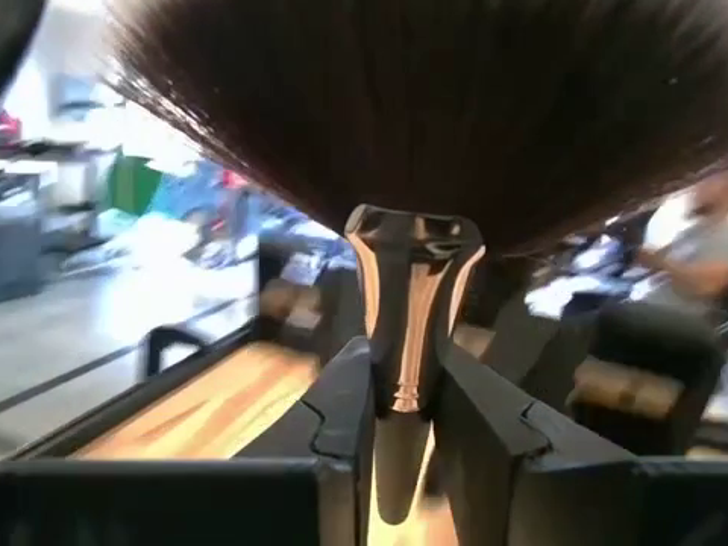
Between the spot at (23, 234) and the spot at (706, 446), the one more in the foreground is the spot at (706, 446).
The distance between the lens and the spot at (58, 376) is 220 centimetres.
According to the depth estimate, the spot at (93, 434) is 47 centimetres from the camera.
